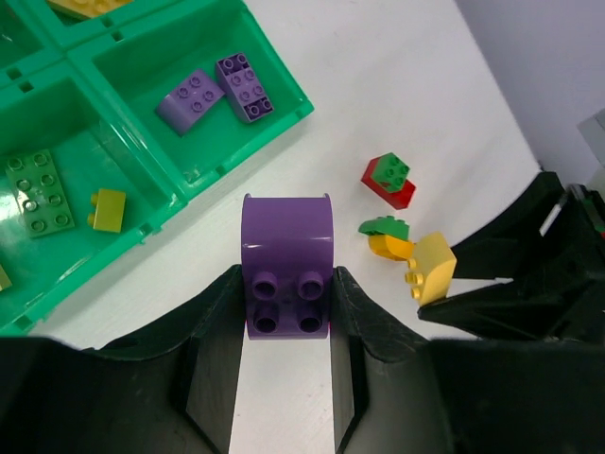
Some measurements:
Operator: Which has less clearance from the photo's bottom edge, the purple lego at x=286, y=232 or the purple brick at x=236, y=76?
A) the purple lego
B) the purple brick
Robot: A) the purple lego
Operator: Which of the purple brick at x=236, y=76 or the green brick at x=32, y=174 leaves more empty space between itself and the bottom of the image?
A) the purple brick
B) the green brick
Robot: A) the purple brick
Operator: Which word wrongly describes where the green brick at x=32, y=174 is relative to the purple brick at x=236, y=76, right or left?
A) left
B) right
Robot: B) right
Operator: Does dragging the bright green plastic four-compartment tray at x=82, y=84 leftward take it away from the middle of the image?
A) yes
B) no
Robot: A) yes
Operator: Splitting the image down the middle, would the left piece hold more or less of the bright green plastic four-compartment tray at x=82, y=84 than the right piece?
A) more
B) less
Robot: A) more
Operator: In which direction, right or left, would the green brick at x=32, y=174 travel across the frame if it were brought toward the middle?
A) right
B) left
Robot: A) right
